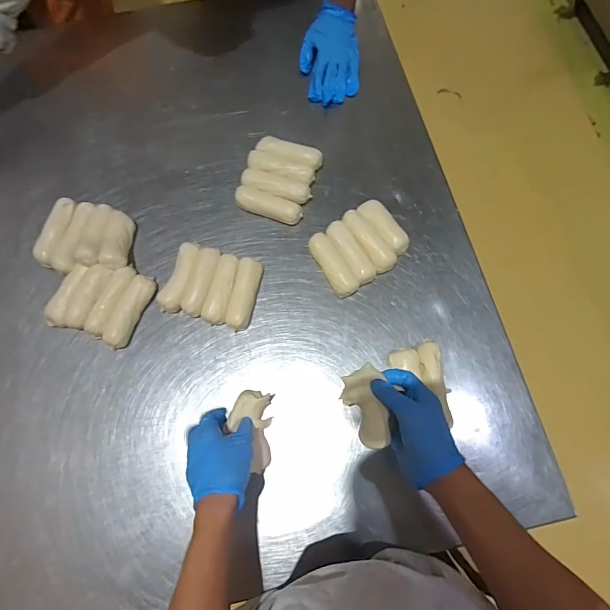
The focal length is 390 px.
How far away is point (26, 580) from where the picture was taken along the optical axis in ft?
1.625

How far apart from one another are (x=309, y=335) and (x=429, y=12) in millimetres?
2087

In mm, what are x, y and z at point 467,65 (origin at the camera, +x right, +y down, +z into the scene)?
(814, -1200, 1930)

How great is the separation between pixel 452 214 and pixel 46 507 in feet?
2.381

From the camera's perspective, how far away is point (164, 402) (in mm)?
551

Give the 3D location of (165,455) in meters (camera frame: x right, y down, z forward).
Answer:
(-0.193, 0.207, 0.532)

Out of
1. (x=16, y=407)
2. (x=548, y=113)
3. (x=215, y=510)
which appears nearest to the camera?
(x=215, y=510)

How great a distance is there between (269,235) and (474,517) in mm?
467

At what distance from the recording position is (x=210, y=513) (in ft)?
1.244

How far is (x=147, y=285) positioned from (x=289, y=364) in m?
0.246

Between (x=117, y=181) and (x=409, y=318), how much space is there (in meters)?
0.674

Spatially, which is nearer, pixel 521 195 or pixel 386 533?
pixel 386 533

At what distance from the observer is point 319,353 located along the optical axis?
1.875 feet

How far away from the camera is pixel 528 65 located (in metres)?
1.885

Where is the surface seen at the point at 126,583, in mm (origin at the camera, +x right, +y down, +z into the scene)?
(-228, 356, 493)

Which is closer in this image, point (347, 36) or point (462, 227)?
point (462, 227)

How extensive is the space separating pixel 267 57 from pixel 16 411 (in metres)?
0.741

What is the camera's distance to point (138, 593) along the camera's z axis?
1.603 feet

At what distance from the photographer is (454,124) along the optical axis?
201.4 cm

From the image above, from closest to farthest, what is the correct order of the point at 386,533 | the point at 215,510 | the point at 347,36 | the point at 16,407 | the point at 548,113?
1. the point at 215,510
2. the point at 386,533
3. the point at 16,407
4. the point at 347,36
5. the point at 548,113

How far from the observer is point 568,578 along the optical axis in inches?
13.09

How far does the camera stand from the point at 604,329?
6.105 feet

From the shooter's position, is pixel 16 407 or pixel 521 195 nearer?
pixel 16 407
